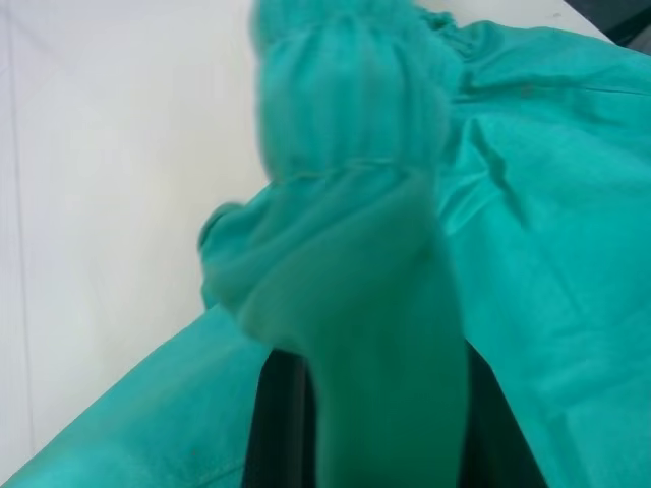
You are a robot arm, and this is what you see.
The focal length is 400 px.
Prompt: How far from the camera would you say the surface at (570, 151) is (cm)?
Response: 16

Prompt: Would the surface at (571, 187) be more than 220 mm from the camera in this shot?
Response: no

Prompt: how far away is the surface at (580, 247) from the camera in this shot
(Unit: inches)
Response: 6

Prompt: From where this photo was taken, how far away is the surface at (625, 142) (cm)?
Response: 16

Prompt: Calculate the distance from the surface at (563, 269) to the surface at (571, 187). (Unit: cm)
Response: 3

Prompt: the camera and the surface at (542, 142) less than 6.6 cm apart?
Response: no

